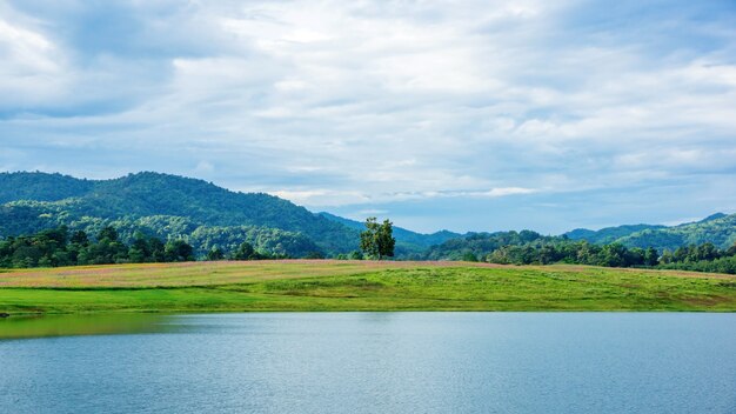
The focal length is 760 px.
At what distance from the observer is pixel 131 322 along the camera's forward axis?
259 feet

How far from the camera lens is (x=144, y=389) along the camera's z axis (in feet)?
133

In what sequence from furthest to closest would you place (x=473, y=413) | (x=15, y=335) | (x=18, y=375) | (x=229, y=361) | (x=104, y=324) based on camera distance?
1. (x=104, y=324)
2. (x=15, y=335)
3. (x=229, y=361)
4. (x=18, y=375)
5. (x=473, y=413)

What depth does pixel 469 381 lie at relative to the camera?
149 feet

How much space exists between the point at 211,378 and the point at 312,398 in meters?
8.61

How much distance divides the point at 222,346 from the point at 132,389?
2004 cm

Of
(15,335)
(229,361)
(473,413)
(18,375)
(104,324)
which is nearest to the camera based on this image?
(473,413)

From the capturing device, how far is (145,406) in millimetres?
36406

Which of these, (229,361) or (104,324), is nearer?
(229,361)

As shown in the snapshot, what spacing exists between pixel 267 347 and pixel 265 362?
841 centimetres

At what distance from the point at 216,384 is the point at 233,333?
27.9m

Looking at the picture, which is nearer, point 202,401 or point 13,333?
point 202,401

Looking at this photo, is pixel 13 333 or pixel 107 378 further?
pixel 13 333

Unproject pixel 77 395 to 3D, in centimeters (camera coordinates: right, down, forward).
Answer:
(-1477, 958, 3847)

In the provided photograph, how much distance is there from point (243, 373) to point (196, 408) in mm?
11033

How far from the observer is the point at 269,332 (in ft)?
238

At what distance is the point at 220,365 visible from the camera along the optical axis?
50.4 m

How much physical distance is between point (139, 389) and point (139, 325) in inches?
1474

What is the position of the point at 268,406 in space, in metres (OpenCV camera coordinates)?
(-4.90, 9.82, 37.34)

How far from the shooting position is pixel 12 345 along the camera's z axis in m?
57.1

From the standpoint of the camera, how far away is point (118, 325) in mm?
75562

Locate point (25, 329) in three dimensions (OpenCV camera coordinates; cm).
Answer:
(-3132, 1123, 6925)

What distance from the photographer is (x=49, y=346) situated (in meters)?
56.7
